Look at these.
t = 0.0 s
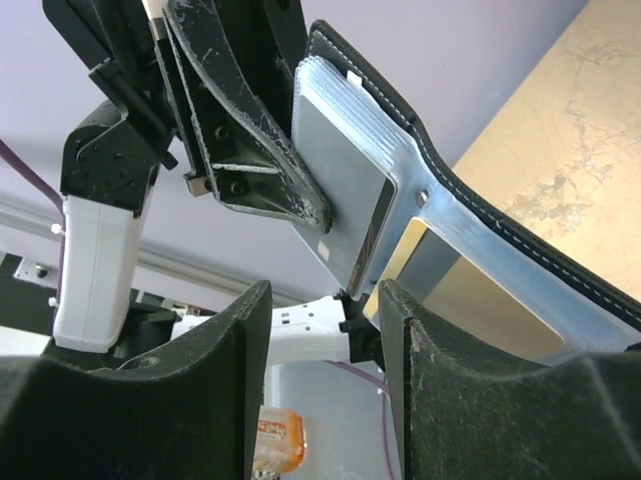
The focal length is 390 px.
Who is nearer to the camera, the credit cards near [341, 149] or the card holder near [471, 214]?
The card holder.
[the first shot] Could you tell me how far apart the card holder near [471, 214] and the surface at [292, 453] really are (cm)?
70.0 cm.
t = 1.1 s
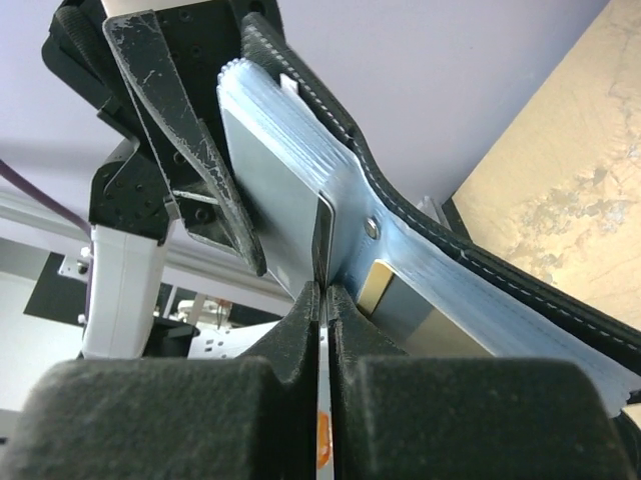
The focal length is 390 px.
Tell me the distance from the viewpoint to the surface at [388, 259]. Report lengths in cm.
11.3 cm.
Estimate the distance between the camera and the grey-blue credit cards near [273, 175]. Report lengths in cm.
12.9 cm.
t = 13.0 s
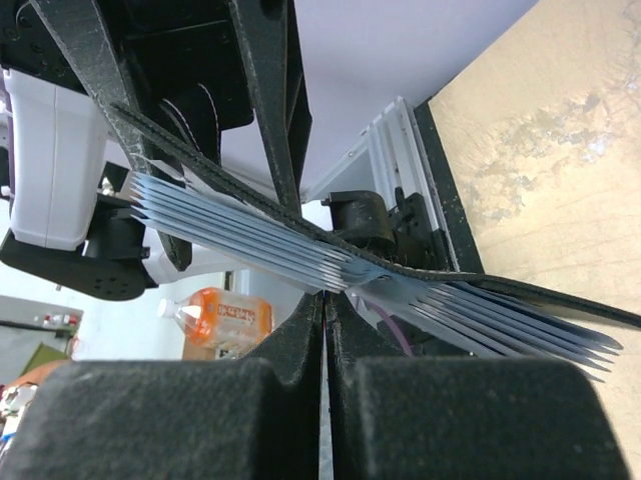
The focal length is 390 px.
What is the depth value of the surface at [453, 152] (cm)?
52.8 cm.
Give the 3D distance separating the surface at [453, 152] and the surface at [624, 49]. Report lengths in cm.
20.2 cm.
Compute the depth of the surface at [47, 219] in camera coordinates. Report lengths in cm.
33.3 cm.
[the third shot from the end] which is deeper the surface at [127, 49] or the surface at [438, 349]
The surface at [127, 49].
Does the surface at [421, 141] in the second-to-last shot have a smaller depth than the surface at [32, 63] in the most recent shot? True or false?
False.
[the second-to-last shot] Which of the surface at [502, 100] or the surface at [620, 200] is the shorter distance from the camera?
The surface at [620, 200].
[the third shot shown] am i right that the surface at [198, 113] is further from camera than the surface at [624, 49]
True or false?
False.
